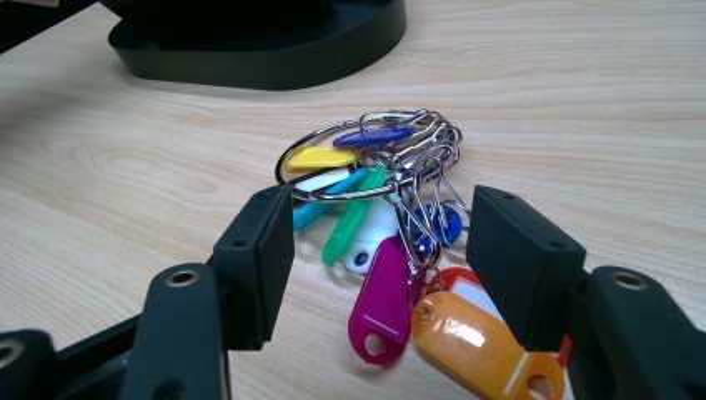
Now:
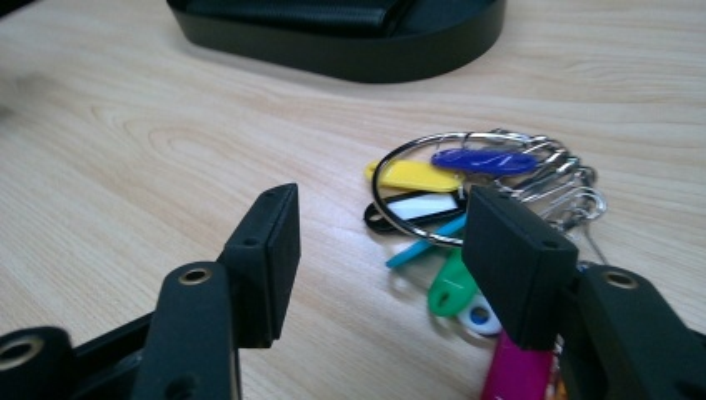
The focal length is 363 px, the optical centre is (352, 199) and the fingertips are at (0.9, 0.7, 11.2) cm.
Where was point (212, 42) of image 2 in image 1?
[153, 73]
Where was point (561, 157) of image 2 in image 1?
[437, 124]
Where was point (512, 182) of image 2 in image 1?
[394, 149]
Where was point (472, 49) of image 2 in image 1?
[377, 50]
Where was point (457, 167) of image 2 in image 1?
[351, 144]
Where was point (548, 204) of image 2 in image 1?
[417, 158]
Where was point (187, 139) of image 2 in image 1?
[126, 156]
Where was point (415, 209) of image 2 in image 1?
[318, 182]
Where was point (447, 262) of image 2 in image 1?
[340, 221]
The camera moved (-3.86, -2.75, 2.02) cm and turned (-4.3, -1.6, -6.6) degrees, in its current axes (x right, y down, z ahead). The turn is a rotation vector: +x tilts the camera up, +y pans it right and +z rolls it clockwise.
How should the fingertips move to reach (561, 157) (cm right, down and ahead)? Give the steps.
In image 1: (437, 124)
Lens distortion: small
Without the rotation = (437, 124) rotated by (4.3, 1.6, 6.6) degrees = (459, 106)
Disparity in x = 459 − 561 = -102 px
Pixels from centre = 459 − 352 = 107 px
Depth = (focal length × move right − pixels from centre × move ahead) ÷ disparity = (363 × (-3.86) − 107 × 2.02) ÷ (-102) = (-1401.18 − 216.14) ÷ (-102) = -1617.32 ÷ (-102) = 15.9 cm
Right of the camera ≈ 9.3 cm
Down from the camera ≈ -1.9 cm
Offset = (right, down, depth) − fingertips = (9.3, -1.9, 15.9) − (0.9, 0.7, 11.2) = (8.4, -2.6, 4.7) cm
Between the fingers? no
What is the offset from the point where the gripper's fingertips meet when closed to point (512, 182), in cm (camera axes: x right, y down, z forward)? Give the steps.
In image 1: (394, 149)
Lens distortion: small
Without the rotation = (394, 149) rotated by (4.3, 1.6, 6.6) degrees = (412, 127)
Disparity in x = 412 − 512 = -100 px
Pixels from centre = 412 − 352 = 60 px
Depth = (focal length × move right − pixels from centre × move ahead) ÷ disparity = (363 × (-3.86) − 60 × 2.02) ÷ (-100) = (-1401.18 − 121.2) ÷ (-100) = -1522.38 ÷ (-100) = 15.2 cm
Right of the camera = (x − centre x) × depth ÷ focal length = (512 − 352) × 15.2 ÷ 363 = 6.7 cm
Down from the camera = (y − centre y) × depth ÷ focal length = (182 − 199) × 15.2 ÷ 363 = -0.7 cm
Offset = (right, down, depth) − fingertips = (6.7, -0.7, 15.2) − (0.9, 0.7, 11.2) = (5.8, -1.4, 4.0) cm
Between the fingers? no
